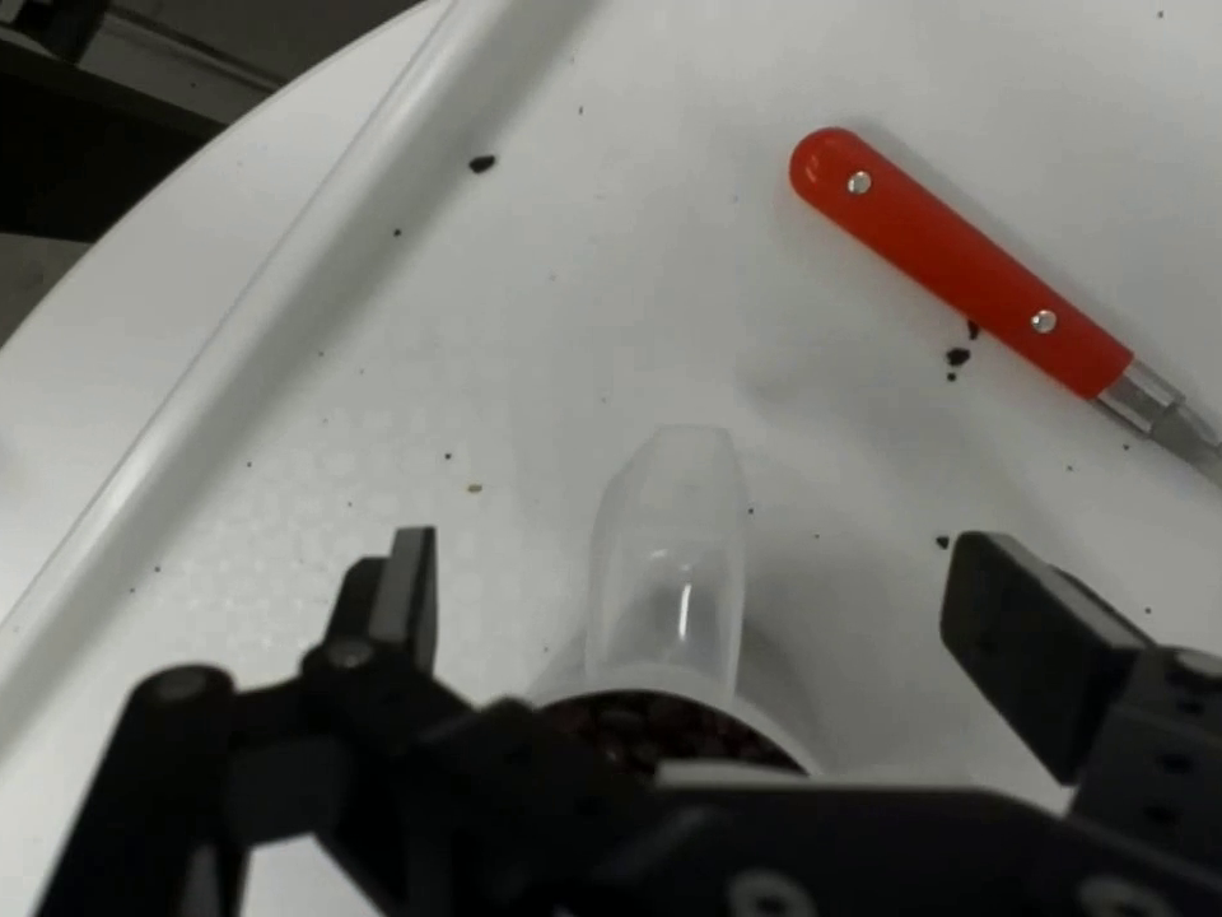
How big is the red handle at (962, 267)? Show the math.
Actual span ≈ 8.8 cm
Opposite edges: (799, 144), (1114, 381)
Span in the image = sqrt((1114 - 799)^2 + (381 - 144)^2) = 394 px
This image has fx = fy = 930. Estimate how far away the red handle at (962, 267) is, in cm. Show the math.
Distance from the camera = focal length * actual span / span in the image = 930 * 8.8 / 394 = 20.8 cm
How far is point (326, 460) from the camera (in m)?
0.266
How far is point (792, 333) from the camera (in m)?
0.230
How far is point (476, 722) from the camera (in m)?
0.095
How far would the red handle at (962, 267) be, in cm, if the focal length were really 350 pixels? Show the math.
Distance from the camera = focal length * actual span / span in the image = 350 * 8.8 / 394 = 7.8 cm
